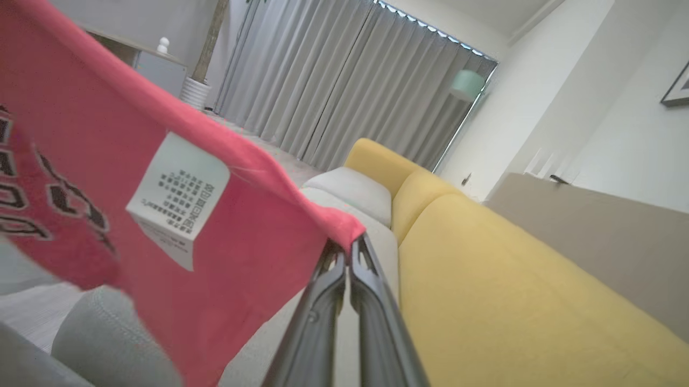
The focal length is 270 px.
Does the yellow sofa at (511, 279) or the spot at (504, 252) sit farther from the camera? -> the spot at (504, 252)
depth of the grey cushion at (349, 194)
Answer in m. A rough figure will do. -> about 1.56 metres
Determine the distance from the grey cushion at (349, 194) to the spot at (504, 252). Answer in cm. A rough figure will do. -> about 109 centimetres
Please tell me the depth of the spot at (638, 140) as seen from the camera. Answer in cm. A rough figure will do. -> about 98 centimetres
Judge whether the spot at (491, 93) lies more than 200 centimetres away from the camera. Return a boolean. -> true
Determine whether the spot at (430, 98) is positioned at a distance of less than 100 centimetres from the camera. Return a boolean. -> false
